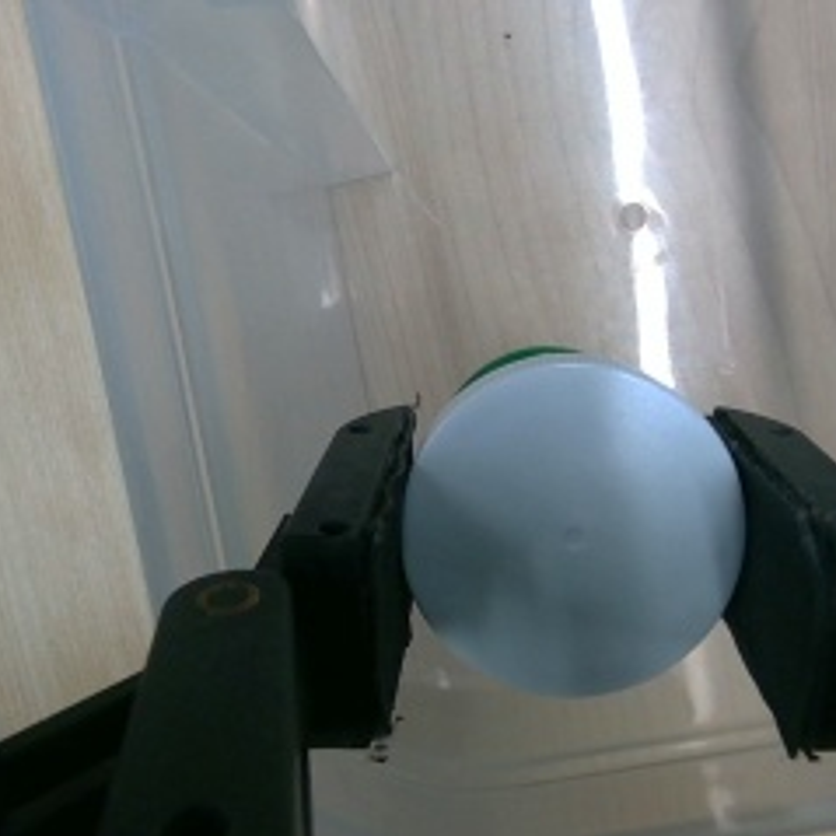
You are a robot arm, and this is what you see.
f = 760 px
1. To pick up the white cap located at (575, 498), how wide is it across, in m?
Something like 0.037 m.
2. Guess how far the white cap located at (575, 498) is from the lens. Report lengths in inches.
3.2 in or so.
